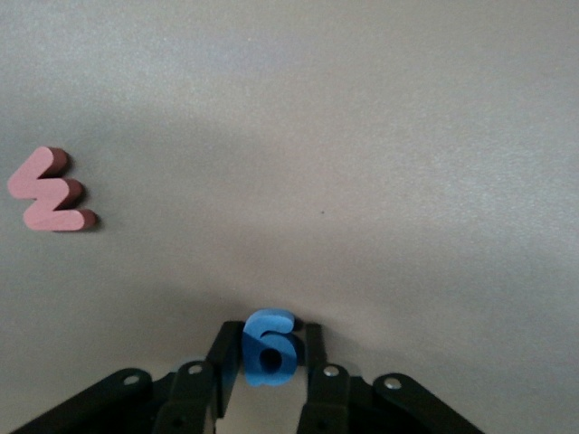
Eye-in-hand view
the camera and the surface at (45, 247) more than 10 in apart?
No.
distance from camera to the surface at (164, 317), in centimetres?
It's roughly 15.5 cm from the lens.
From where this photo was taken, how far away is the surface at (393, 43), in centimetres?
It's 13.6 cm away.
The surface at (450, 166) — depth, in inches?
The depth is 5.6 in.
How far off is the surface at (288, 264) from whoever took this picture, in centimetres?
It's roughly 15.0 cm from the lens.
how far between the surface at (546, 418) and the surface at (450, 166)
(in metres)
Around 0.123 m.
